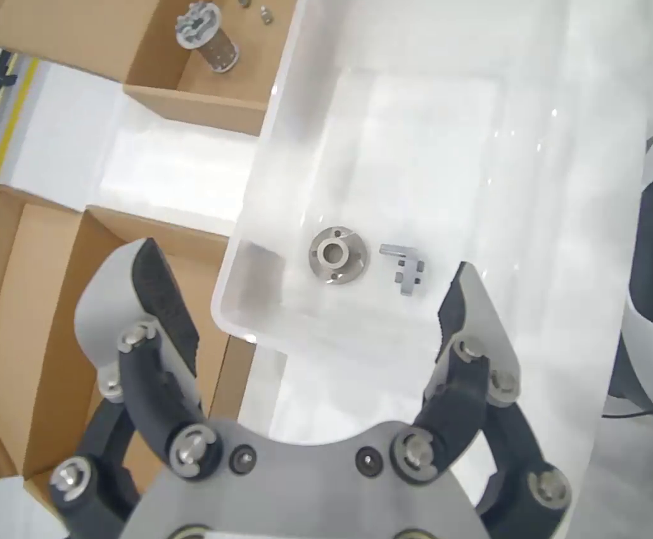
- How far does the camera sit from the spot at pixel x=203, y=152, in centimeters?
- 33.6 centimeters
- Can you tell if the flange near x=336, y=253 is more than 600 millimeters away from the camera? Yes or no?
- No
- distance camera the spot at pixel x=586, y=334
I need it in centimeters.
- 24.8 centimeters
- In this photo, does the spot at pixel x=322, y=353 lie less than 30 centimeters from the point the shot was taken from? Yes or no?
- Yes
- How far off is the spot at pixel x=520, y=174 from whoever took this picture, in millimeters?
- 270 millimeters
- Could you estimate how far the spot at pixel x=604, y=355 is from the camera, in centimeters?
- 24.4 centimeters
